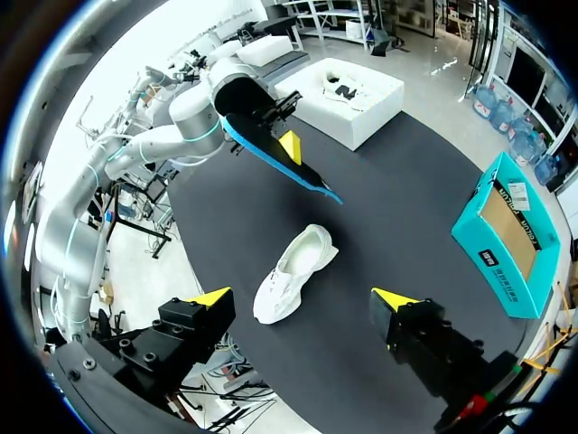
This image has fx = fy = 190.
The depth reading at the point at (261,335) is 46.4 centimetres.
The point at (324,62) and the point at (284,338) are 101.9 centimetres apart.
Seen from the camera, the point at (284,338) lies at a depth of 44.8 centimetres.
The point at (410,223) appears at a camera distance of 45.5 centimetres.
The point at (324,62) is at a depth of 59.5 centimetres.
